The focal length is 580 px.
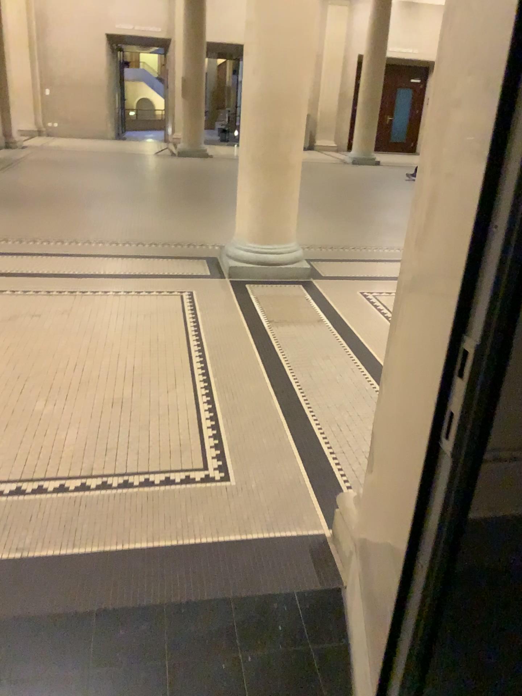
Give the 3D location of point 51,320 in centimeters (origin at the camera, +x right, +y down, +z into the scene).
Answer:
(-136, -13, 377)

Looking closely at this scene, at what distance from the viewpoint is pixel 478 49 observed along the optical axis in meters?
0.90

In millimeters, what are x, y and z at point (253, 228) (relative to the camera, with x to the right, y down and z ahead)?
(-60, -939, 4852)

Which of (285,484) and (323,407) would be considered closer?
(285,484)

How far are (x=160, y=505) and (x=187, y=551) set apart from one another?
10.2 inches

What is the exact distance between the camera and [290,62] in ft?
14.4

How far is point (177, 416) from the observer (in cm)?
275

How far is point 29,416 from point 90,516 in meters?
0.81

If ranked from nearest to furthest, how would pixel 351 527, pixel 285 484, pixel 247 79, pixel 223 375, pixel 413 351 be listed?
pixel 413 351, pixel 351 527, pixel 285 484, pixel 223 375, pixel 247 79

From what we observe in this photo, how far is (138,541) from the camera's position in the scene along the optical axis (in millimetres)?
1956

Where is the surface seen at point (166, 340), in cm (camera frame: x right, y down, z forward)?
(-58, 0, 358)

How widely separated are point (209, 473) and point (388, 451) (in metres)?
1.15

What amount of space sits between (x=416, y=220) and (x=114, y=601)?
138cm

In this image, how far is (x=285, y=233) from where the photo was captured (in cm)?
492

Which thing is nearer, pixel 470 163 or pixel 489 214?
pixel 489 214

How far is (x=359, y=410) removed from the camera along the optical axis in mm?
2926

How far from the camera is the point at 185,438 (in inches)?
102

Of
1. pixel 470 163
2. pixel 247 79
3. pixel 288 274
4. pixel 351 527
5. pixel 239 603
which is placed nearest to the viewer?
pixel 470 163

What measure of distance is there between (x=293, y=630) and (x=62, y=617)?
665mm

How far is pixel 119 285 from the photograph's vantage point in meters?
4.54

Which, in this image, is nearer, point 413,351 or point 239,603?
point 413,351

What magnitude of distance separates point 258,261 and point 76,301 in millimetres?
1591

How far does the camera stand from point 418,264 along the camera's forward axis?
3.88 feet
